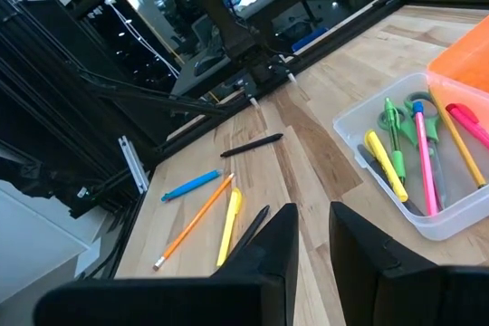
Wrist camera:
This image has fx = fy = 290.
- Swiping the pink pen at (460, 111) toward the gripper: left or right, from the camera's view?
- Left
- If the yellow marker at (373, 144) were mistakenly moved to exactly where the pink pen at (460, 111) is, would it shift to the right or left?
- Right
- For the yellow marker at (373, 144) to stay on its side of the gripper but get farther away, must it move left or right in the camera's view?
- Right
